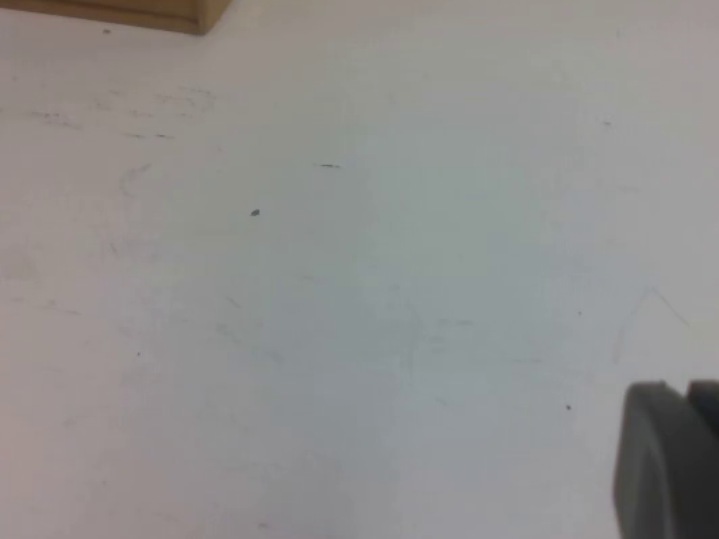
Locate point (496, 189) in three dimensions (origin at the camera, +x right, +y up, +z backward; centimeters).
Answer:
(6.2, 3.6, -36.8)

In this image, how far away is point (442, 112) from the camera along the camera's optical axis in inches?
16.35

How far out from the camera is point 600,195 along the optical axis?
1.210 feet

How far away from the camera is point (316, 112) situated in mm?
410

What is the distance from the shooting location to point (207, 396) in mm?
274

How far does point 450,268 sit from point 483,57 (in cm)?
18.2

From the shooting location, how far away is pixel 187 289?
0.31 m

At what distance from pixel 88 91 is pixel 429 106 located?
0.561 ft

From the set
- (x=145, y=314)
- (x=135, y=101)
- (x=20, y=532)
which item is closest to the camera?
(x=20, y=532)

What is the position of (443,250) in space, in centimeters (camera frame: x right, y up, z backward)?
(3.5, 0.8, -33.5)

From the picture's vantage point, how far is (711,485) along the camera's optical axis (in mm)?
82

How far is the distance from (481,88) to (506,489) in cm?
24.7

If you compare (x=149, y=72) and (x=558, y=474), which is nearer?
(x=558, y=474)

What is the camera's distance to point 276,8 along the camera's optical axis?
492 millimetres

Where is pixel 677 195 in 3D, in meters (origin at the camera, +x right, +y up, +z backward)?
(0.144, 0.034, -0.371)

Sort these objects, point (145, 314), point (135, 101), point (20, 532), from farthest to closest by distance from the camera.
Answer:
point (135, 101)
point (145, 314)
point (20, 532)

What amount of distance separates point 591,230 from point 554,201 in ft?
0.07

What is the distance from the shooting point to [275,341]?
0.29 meters

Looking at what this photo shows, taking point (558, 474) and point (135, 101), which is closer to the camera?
point (558, 474)

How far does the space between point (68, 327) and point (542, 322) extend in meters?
0.17

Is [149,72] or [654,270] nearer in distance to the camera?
[654,270]

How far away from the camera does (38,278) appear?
1.023ft

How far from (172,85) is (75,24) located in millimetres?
87
